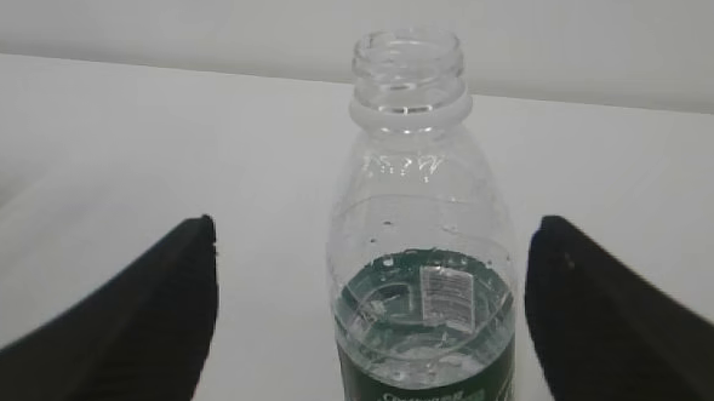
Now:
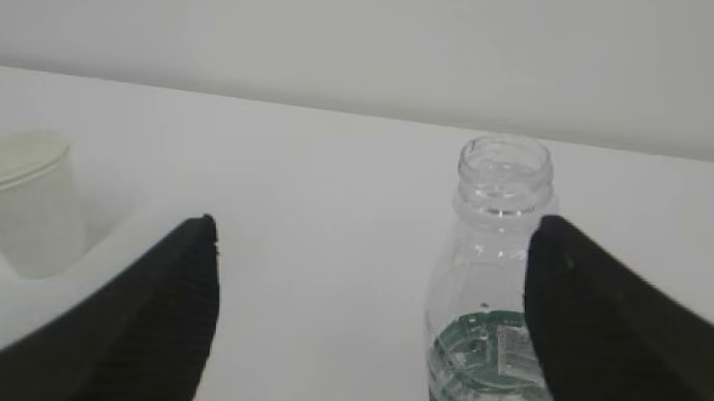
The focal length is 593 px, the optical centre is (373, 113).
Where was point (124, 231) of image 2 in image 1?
[12, 211]
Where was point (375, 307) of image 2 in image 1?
[298, 275]
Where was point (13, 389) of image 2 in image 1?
on the gripper
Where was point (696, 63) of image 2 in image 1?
[631, 9]
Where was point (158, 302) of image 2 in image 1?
on the gripper
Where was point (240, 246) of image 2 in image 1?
[147, 220]
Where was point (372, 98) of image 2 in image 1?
[300, 62]
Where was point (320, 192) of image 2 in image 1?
[241, 159]
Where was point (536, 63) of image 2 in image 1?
[469, 16]
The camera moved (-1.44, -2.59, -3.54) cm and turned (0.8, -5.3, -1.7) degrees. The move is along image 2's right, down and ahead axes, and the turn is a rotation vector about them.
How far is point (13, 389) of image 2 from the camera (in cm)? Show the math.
Same point in image 1: it moves with the camera, so can't triangulate
Estimated depth ≈ 6.5 cm
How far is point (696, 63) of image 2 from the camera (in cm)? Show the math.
Same point in image 1: (631, 9)
Lens distortion: small
With the camera's turn undone = (631, 9) rotated by (-0.8, 5.3, 1.7) degrees = (702, 22)
Shift in y = 22 − 63 = -41 px
Pixels from centre = 22 − 113 = -91 px
Depth = (focal length × move down − pixels from centre × move ahead) ÷ shift = (593 × (-2.59) − (-91) × (-3.54)) ÷ (-41) = (-1535.87 − 322.14) ÷ (-41) = -1858.01 ÷ (-41) = 45.3 cm
